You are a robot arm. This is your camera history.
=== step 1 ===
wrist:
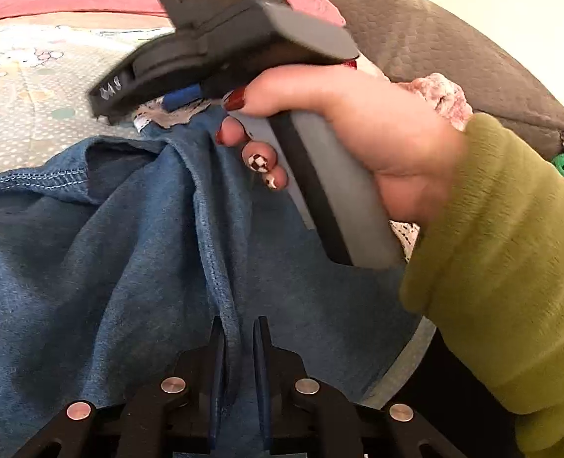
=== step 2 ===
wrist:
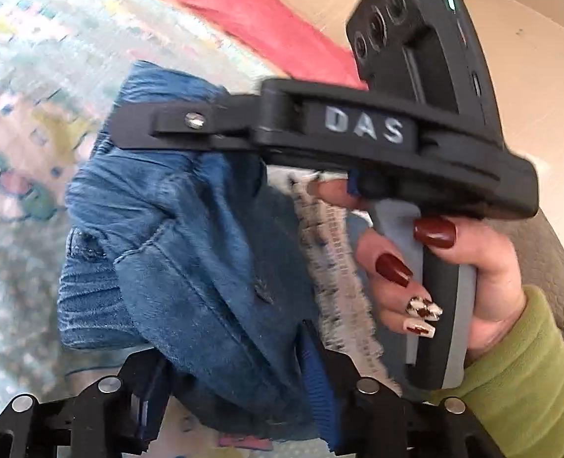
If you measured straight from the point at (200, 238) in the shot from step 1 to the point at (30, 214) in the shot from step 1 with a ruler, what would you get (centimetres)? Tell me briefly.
Close to 8.5 centimeters.

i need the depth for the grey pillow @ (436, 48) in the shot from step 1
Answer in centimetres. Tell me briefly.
Estimated at 108.0 centimeters.

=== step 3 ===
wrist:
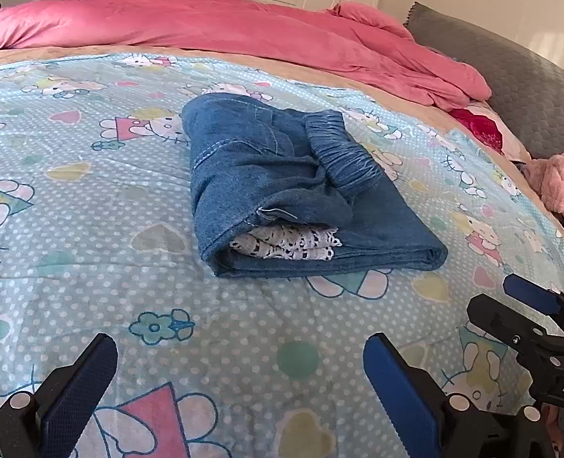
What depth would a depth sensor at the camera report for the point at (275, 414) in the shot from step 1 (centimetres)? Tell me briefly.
6.5 centimeters from the camera.

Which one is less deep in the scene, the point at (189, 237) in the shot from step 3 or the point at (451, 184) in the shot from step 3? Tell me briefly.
The point at (189, 237) in the shot from step 3 is in front.

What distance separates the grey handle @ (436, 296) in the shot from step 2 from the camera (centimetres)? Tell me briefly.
Around 11.9 centimeters.

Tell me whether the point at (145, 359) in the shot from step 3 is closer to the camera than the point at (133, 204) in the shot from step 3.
Yes.

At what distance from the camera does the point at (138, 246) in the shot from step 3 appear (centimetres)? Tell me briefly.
Close to 15.6 centimeters.

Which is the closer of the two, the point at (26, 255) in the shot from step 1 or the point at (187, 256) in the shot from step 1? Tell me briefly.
The point at (26, 255) in the shot from step 1 is nearer the lens.

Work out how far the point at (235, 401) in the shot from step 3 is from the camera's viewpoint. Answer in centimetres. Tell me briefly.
Close to 11.5 centimeters.

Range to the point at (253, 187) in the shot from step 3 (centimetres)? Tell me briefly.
Looks like 14.1 centimeters.

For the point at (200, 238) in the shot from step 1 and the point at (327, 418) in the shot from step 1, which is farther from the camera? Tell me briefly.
The more distant is the point at (200, 238) in the shot from step 1.

